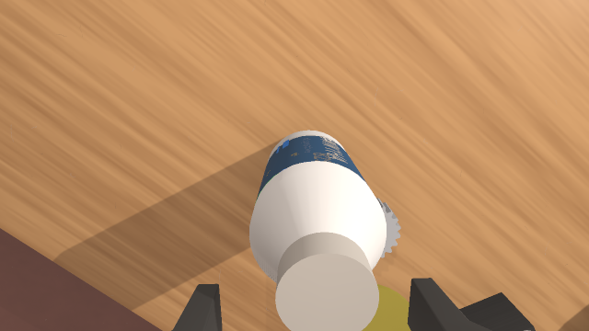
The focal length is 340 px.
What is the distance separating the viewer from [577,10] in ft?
0.654

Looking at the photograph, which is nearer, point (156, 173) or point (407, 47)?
point (407, 47)

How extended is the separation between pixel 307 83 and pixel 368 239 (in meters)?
0.120

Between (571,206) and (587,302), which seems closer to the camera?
(571,206)

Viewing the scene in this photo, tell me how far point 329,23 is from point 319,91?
39 millimetres

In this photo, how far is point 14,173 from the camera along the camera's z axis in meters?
0.225

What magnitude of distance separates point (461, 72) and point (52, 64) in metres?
0.248

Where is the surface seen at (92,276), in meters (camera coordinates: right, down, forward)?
(-0.145, 0.080, 0.246)

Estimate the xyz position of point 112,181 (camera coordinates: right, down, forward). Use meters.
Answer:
(-0.120, 0.011, 0.227)

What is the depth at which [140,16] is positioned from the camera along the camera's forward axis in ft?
0.655

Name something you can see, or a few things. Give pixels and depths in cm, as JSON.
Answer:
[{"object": "bottle", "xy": [318, 234], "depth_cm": 10.6}]

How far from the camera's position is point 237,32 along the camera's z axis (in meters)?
0.202

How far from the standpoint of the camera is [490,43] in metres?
0.204

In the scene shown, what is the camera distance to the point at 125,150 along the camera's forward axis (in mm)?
221

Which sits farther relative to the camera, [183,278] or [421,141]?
[183,278]

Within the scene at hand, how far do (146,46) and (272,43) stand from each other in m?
0.075

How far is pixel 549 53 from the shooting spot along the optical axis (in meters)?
0.206

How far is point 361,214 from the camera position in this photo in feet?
0.398
